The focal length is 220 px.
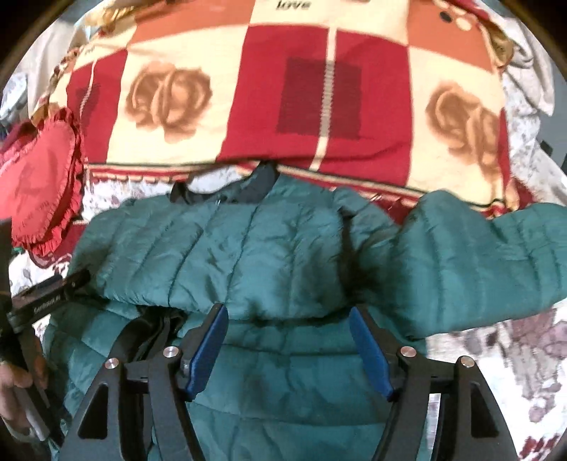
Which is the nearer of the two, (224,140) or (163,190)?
(224,140)

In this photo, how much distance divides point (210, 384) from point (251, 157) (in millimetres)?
279

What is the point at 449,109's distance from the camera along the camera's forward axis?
0.728 feet

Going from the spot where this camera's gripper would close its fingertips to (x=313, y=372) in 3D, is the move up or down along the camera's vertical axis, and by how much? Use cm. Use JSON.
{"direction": "down", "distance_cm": 4.5}

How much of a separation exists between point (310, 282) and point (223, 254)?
0.084 meters

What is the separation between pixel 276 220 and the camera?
22.7 cm

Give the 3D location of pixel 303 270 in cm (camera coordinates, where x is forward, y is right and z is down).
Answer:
(18.1, 1.5, 1.6)

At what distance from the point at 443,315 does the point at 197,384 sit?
0.162m

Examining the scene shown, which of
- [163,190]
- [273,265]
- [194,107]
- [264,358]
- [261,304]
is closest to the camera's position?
[264,358]

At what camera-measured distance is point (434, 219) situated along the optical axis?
0.174 m

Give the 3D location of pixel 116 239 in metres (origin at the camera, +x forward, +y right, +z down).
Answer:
(0.220, -0.218, -0.015)

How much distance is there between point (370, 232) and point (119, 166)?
0.444 meters

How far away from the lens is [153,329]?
0.152 metres

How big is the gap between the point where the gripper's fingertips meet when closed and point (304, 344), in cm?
3.7

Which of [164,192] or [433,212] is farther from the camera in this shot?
[164,192]

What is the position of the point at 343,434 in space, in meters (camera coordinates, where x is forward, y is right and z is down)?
(0.097, 0.036, 0.114)

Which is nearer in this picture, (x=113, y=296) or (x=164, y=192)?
(x=113, y=296)

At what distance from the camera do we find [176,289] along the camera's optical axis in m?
0.163

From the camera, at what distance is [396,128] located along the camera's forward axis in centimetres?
25.8

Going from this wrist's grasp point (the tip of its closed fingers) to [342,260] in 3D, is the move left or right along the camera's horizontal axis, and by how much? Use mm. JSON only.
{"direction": "right", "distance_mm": 45}

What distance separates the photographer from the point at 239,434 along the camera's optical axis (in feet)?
0.329

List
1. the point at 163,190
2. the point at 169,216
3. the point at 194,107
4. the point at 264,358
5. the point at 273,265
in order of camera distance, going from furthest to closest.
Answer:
the point at 163,190 > the point at 194,107 > the point at 169,216 > the point at 273,265 > the point at 264,358

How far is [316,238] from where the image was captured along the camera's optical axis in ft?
0.654

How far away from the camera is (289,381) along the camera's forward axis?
12.7cm

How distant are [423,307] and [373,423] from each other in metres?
0.089

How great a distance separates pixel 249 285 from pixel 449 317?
0.530 feet

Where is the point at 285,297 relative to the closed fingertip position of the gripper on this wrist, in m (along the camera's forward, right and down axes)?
(0.042, -0.001, 0.000)
